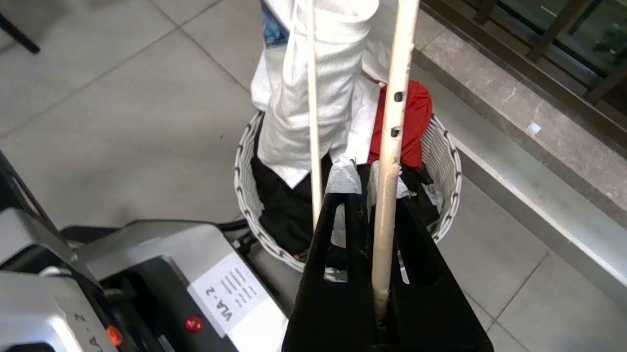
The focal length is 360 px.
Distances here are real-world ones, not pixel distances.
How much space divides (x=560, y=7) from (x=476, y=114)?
0.240m

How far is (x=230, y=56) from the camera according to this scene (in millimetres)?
1110

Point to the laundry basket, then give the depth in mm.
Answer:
(449, 149), 598 mm

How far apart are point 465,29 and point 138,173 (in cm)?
84.5

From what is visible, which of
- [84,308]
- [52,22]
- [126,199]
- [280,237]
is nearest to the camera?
[84,308]

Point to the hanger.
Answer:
(393, 66)

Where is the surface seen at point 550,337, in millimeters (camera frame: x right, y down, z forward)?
(535, 365, 782)

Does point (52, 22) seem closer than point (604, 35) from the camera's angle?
No

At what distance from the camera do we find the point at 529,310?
31.71 inches

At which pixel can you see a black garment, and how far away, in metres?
[280,205], 0.625 metres

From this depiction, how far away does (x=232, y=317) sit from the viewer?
589mm

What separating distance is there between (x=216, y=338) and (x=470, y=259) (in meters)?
0.600

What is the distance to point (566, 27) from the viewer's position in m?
0.609

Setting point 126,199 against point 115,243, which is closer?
point 115,243

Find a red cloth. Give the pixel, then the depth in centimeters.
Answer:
(416,111), 59.0 centimeters

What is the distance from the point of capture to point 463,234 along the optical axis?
880 millimetres

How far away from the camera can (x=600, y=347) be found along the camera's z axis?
769mm

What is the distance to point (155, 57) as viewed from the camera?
1.103 meters

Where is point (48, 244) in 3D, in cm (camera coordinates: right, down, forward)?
(-29.5, 7.6, 41.8)

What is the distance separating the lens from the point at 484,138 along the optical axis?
2.676ft

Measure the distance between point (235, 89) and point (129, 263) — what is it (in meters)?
0.597
